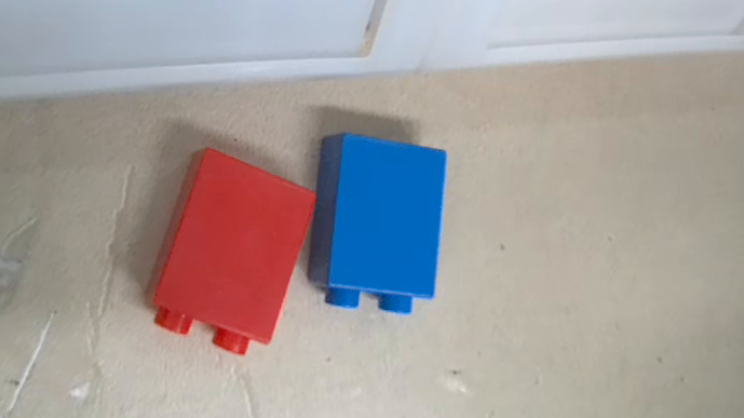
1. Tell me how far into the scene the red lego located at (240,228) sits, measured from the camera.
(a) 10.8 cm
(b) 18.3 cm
b
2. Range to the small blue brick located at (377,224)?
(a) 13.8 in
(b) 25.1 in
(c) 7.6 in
c
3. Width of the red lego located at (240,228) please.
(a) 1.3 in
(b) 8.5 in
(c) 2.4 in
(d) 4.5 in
a
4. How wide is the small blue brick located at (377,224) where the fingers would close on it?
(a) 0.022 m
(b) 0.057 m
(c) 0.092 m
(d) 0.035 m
d
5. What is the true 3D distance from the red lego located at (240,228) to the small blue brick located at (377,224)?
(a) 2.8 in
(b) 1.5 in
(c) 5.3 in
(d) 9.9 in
b
